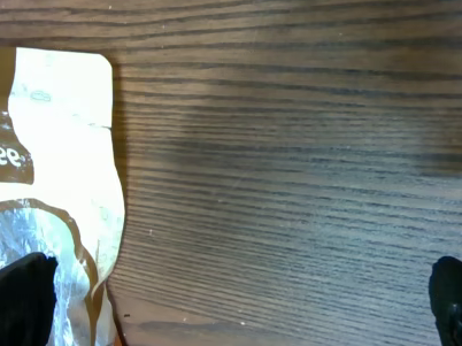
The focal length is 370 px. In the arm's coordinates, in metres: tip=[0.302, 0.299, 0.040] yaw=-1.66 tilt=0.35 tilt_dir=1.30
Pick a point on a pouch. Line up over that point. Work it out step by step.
Pouch: pixel (2, 162)
Going straight down, the gripper lands at: (295, 189)
Error right in the image ≈ -0.135 m
Error up in the image ≈ -0.006 m (as if seen from straight overhead; perspective puts the point's pixel above the landing spot)
Image right, in the arm's axes = (cos(yaw), sin(yaw)) = (cos(-1.66), sin(-1.66)) = (-0.089, -0.996)
Image up, in the arm's axes = (-sin(yaw), cos(yaw)) = (0.996, -0.089)
Move = error right · image right + error up · image up = -0.135 · (-0.089, -0.996) + (-0.006) · (0.996, -0.089) = (0.006, 0.135) m
Target = tip + move = (0.302, 0.299) + (0.006, 0.135) = (0.308, 0.434) m
Distance to move = √(0.006² + 0.135²) = 0.135 m
Lined up before the move (within 0.02 m)? 0.135 ≥ 0.02, so no
